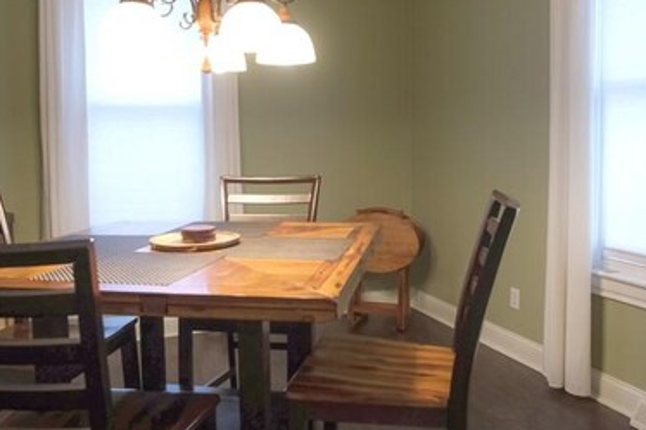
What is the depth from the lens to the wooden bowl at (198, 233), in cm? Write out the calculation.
Edge pixels: (180, 232), (216, 232)
True size parallel to the image plane ≈ 11.1 cm
Apparent size = 216 - 180 = 36 px
Focal length ≈ 580 px
Depth = focal length × true size / apparent size = 580 × 11.1 / 36 = 178.8 cm
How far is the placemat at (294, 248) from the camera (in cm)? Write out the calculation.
Edge pixels: (223, 250), (344, 253)
True size parallel to the image plane ≈ 35.5 cm
Apparent size = √((344 - 223)² + (253 - 250)²) = 121 px
Depth = focal length × true size / apparent size = 580 × 35.5 / 121 = 170.2 cm
